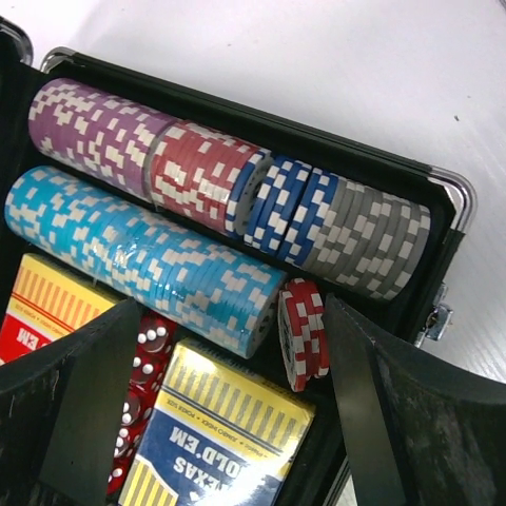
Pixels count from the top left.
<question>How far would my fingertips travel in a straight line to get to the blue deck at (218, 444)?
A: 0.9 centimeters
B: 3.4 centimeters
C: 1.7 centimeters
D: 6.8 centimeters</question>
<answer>D</answer>
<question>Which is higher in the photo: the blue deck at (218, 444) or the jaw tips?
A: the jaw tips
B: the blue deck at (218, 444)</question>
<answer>A</answer>
